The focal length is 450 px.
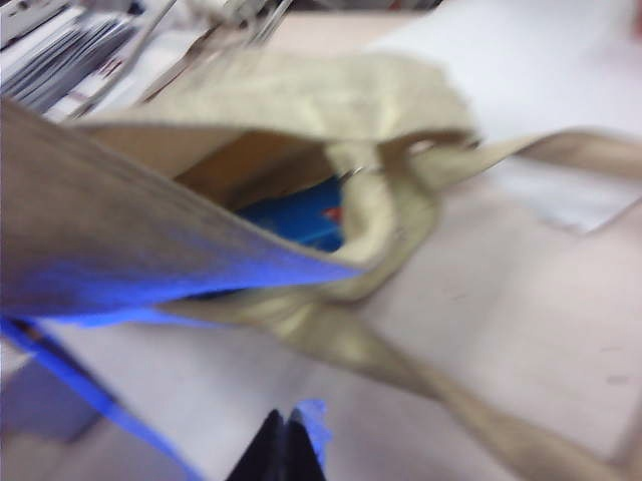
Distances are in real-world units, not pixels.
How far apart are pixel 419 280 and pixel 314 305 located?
0.067m

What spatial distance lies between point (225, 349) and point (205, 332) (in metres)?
0.023

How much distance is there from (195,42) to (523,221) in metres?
0.477

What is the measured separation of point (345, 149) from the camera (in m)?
0.230

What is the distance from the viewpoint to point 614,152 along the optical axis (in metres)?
0.278

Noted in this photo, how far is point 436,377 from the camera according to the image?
240 mm

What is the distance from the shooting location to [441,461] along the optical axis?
21.9 centimetres

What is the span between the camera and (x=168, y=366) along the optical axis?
0.310 metres

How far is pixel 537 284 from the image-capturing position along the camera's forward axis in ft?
0.835

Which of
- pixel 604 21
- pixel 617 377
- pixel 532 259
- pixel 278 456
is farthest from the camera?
pixel 604 21

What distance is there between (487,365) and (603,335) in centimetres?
5.7

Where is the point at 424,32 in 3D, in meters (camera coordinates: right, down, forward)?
(0.097, -0.205, 0.455)

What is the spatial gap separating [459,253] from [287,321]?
0.115 m

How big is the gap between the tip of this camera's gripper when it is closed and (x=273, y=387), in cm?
18.6

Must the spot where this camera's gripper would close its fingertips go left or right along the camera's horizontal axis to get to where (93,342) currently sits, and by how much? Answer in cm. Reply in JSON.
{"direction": "left", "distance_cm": 16.8}

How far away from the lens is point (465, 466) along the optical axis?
21.3 cm

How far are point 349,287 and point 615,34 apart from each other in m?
0.298

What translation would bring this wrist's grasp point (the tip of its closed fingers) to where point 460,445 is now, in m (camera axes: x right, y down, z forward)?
(0.073, 0.062, 0.124)

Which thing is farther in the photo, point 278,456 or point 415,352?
point 415,352

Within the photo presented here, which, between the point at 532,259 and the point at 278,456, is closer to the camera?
the point at 278,456

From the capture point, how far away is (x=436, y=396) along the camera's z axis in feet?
0.771

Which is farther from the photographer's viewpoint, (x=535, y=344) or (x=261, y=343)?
(x=261, y=343)

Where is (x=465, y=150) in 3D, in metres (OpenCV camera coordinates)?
(0.088, -0.056, 0.288)

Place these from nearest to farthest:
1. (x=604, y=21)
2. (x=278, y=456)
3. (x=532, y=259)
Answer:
(x=278, y=456) → (x=532, y=259) → (x=604, y=21)

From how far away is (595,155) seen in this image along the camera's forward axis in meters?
0.283

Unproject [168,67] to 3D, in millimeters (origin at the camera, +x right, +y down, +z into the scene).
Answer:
(-194, -209, 559)

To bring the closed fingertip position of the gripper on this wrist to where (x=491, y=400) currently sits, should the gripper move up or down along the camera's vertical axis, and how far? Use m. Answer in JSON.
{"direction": "down", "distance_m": 0.043}
